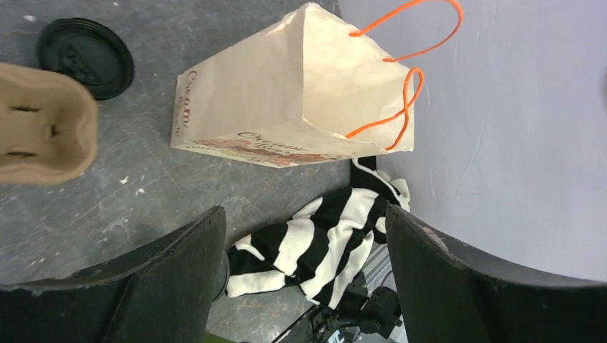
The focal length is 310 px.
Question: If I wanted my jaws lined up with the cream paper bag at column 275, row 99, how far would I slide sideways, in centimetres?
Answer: left by 2.8 cm

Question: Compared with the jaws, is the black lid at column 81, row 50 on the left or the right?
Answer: left

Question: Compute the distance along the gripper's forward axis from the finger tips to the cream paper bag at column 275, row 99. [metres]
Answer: about 0.159 m

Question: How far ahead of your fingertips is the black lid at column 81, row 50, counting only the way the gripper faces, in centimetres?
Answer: about 25.8 cm

